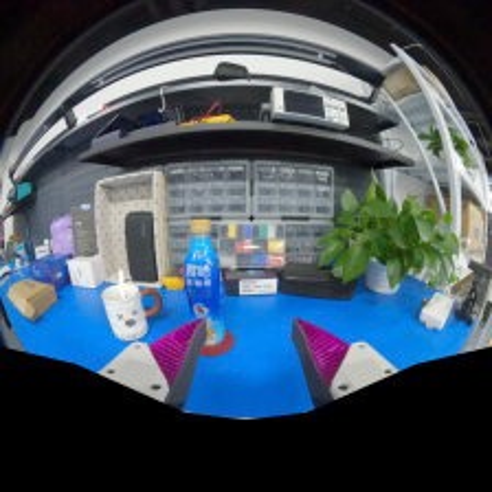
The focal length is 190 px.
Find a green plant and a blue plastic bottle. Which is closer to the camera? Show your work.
Green plant: at (409, 240), depth ≈ 30.1 cm
Blue plastic bottle: at (203, 273), depth ≈ 26.8 cm
Compare the depths: 26.8 < 30.1
Closer to the camera: blue plastic bottle
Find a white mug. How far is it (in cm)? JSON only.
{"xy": [126, 317], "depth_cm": 27.0}
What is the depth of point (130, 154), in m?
0.56
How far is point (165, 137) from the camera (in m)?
0.43
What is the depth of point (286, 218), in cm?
61.3
